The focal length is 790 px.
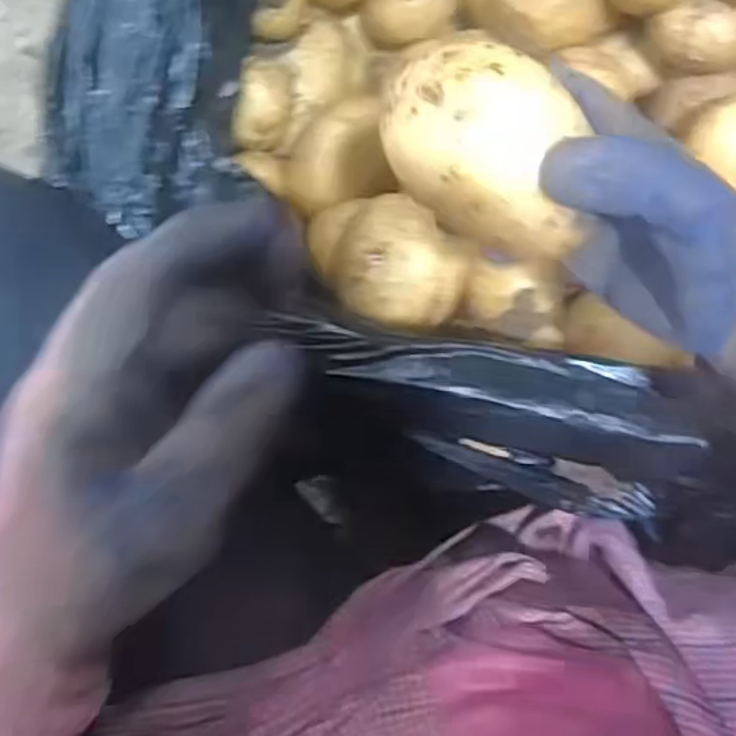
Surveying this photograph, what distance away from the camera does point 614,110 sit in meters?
0.30

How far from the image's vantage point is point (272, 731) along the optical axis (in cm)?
36.9

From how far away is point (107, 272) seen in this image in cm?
23.4

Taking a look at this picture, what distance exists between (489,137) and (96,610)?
7.61 inches

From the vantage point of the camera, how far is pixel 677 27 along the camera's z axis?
1.628ft

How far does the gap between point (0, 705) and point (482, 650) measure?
0.22m

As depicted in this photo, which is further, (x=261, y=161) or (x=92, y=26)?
(x=261, y=161)

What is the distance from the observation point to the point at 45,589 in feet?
0.78

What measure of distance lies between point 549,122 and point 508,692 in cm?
25.9

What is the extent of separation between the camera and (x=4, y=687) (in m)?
0.24

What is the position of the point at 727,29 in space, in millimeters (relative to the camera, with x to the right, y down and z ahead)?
(244, -230, 489)

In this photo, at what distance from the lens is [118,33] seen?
1.212ft

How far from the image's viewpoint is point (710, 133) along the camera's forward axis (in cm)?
49.2

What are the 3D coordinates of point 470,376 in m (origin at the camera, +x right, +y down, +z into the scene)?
(0.050, 0.003, 0.364)

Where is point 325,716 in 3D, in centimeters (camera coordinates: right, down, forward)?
(-1.5, 15.3, 37.3)

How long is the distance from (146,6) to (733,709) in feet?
1.43

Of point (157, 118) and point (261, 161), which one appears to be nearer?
point (157, 118)

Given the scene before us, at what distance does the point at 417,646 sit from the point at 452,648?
17mm

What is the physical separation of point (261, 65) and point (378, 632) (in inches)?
13.85

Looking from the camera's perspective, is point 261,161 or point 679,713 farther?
point 261,161

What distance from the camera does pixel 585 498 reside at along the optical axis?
17.74 inches
